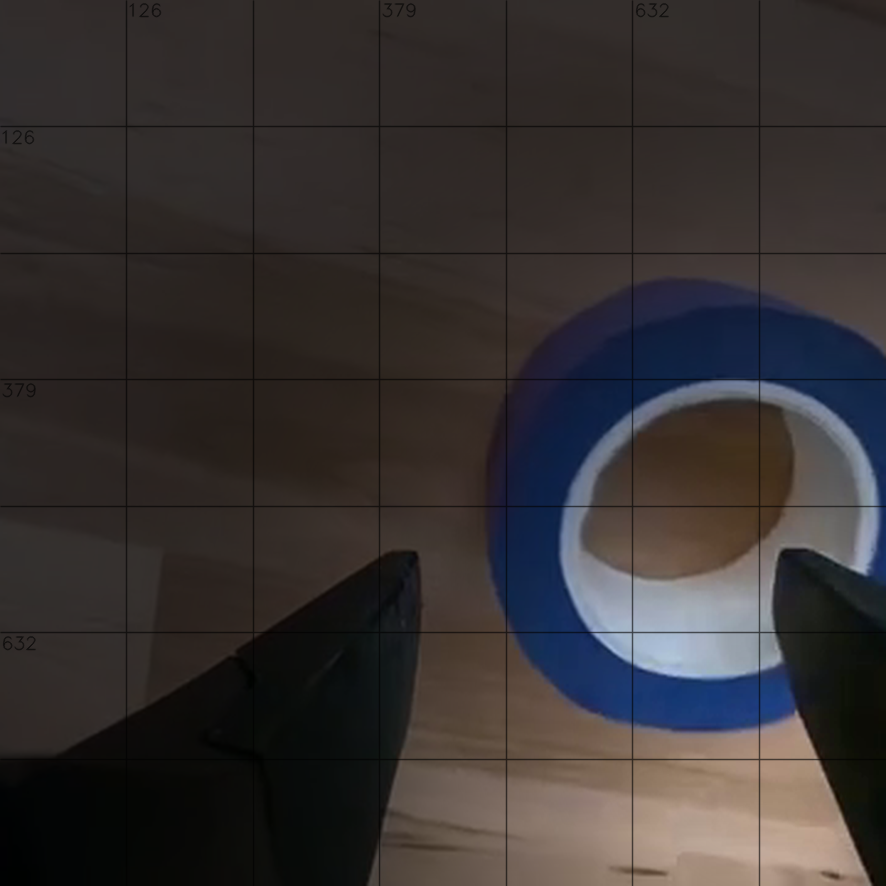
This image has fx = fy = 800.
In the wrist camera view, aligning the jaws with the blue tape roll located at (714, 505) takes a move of 1.8 centimeters to the right and 0.2 centimeters up.
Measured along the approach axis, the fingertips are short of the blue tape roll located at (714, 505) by 2.0 centimeters.
